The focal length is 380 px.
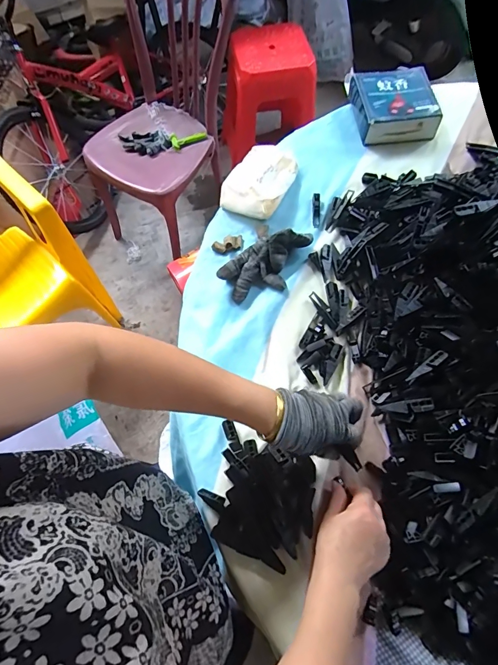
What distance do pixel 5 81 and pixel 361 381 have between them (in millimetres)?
1891

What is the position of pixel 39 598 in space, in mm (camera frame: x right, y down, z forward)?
(-106, 135, 193)

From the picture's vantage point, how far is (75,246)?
1139 mm

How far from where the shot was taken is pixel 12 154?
62.43 inches

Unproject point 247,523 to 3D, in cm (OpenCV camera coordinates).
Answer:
(-0.2, 23.9, 47.8)

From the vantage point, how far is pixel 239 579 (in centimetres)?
46.2

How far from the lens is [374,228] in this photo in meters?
0.613

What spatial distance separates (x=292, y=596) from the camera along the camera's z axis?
1.466ft

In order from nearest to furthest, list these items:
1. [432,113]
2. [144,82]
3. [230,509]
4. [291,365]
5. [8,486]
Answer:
[8,486] → [230,509] → [291,365] → [432,113] → [144,82]

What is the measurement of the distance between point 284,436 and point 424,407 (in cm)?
19.7

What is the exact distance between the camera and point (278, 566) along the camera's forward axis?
0.460m

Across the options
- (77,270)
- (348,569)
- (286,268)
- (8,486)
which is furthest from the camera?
(77,270)

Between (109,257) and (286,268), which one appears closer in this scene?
(286,268)

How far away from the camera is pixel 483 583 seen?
40.7 cm

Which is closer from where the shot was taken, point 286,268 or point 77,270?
point 286,268

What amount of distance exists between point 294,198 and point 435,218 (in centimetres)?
24.5

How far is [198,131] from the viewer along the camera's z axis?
1365 mm

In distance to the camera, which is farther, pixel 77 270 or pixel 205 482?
pixel 77 270

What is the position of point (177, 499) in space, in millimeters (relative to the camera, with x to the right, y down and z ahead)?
(-84, 196, 449)

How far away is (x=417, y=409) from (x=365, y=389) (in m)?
0.078

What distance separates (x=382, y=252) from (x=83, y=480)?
1.671ft

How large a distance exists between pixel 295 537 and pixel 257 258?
0.402m

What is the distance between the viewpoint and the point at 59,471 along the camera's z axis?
27.4cm
